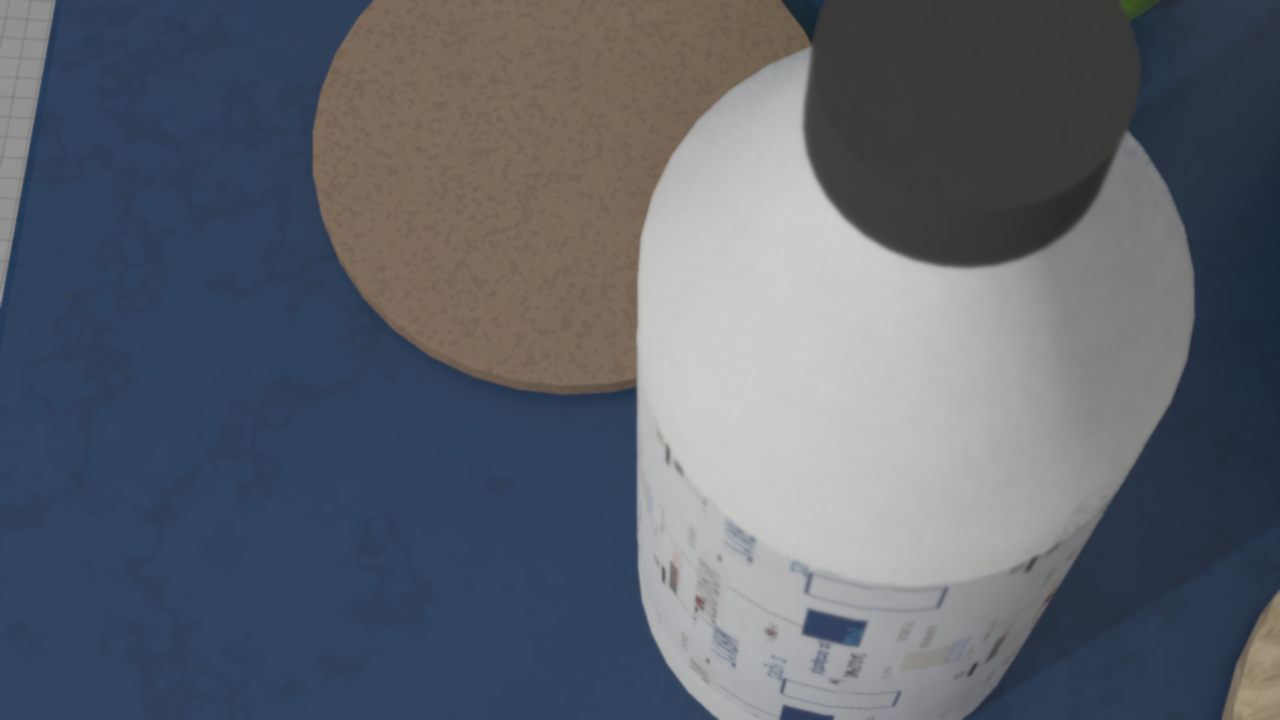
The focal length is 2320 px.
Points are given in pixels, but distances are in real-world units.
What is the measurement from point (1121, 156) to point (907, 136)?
4.2 cm

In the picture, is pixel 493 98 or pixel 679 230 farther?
pixel 493 98

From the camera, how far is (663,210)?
25.7 cm

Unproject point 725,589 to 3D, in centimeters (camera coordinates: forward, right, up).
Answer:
(29.0, 1.1, -2.9)

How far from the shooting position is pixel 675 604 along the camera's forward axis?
0.321 m

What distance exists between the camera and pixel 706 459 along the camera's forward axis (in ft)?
0.835

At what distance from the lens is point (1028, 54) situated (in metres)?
0.212

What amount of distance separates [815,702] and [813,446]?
8.7cm

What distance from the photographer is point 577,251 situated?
0.378 meters

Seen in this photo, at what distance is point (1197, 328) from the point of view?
37.8 cm

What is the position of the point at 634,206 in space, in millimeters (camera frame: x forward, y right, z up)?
(381, -1, 25)

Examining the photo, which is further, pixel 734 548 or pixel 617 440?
pixel 617 440

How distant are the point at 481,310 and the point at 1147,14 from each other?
0.414 feet

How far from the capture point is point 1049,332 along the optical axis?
232 millimetres

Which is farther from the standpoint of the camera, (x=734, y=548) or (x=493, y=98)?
(x=493, y=98)

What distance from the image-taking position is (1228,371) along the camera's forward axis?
14.77 inches

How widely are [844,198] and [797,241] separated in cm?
1.5

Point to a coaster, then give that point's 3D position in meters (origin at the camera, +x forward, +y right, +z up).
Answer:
(520, 167), at (0.384, -0.020, 0.032)
